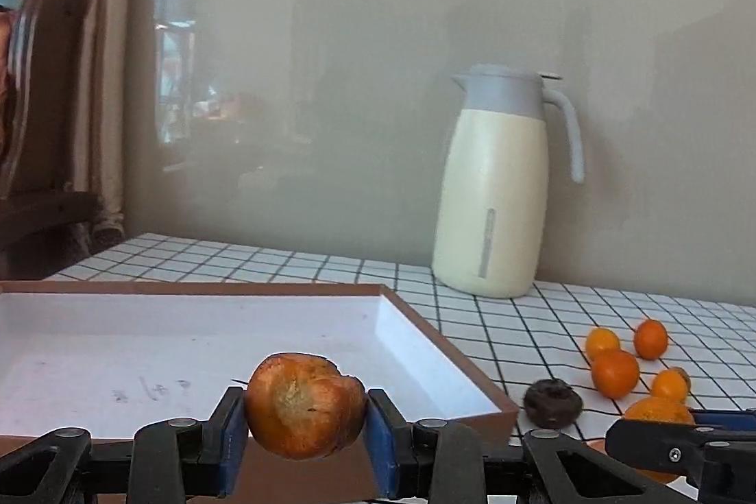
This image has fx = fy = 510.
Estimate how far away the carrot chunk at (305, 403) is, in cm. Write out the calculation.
Physical size: about 2.9 cm
Endpoints: (300, 460), (310, 355)
Size in pixels = sqrt((310 - 300)^2 + (460 - 355)^2) = 105 px
Depth = focal length * physical size / size in pixels = 510 * 2.9 / 105 = 14.1 cm
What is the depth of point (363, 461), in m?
0.23
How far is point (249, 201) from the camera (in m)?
0.74
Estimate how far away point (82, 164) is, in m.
0.71
